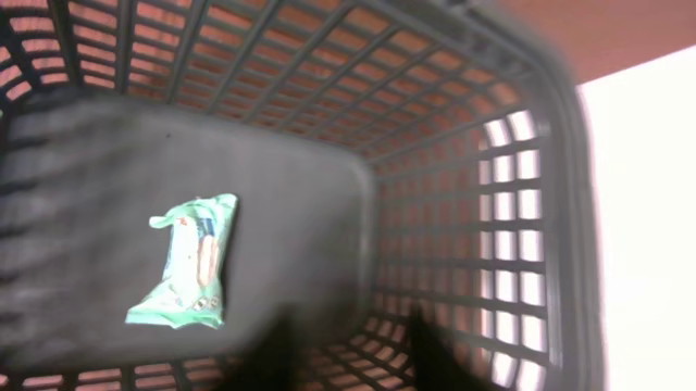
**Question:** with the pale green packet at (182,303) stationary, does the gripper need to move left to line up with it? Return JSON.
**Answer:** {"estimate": true}

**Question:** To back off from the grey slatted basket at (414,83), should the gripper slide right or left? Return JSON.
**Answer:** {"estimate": "left"}

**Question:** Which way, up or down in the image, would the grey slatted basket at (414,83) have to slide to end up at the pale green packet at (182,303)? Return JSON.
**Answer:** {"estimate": "down"}

